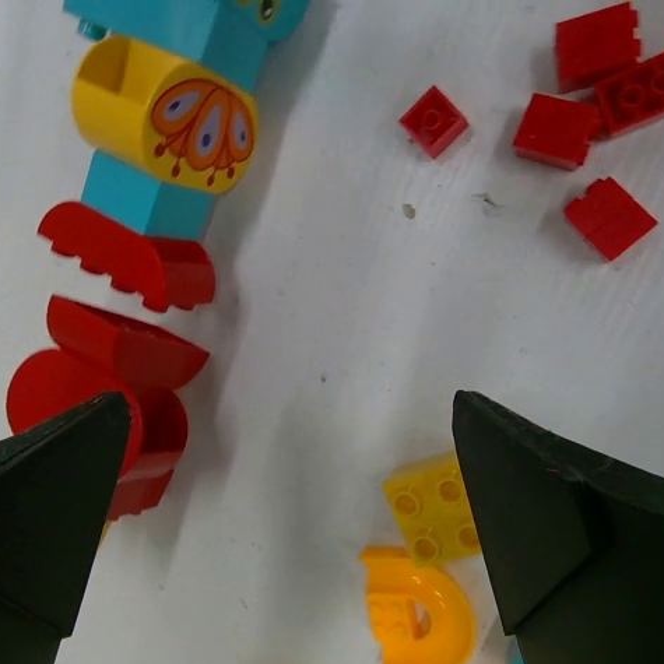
If the picture stays fixed, which way must the frame move to put the small red lego located at 435,125 in the centre, right or left?
Answer:
right
After a vertical cut through the gripper's center, which piece, left or right, should I keep to get rid of the small red lego located at 435,125?
Answer:
left
If I slice the image with a vertical cut through the gripper, which piece, right or left, would contain the four-stud yellow brick located at 425,489?
Answer:
right
